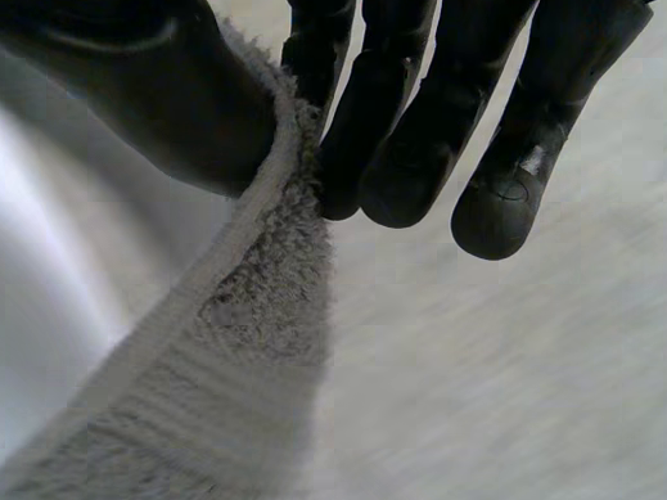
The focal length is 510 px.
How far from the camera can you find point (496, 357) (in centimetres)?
55.7

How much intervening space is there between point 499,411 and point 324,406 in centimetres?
19.8

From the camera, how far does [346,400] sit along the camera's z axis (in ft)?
1.943

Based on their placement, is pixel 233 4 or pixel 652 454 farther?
pixel 233 4

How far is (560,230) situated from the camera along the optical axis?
56.0 centimetres

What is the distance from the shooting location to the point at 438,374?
22.44 inches

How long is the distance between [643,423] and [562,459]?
0.088 metres

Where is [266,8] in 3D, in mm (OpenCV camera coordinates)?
(-93, -336, 707)

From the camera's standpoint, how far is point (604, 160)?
559mm

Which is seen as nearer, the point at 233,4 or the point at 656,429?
the point at 656,429

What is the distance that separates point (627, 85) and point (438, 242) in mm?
270

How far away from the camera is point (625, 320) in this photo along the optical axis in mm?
529

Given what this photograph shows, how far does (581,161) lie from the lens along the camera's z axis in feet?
1.852

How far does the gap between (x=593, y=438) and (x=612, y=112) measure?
354 mm

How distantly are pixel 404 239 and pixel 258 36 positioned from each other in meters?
0.351

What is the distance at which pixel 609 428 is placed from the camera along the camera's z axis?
51.7cm

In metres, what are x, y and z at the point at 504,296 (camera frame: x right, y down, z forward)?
(0.191, 0.052, 0.565)

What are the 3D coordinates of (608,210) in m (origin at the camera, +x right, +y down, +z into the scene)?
(0.299, -0.043, 0.550)

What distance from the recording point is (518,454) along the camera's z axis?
536 mm

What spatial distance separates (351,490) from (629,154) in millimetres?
486
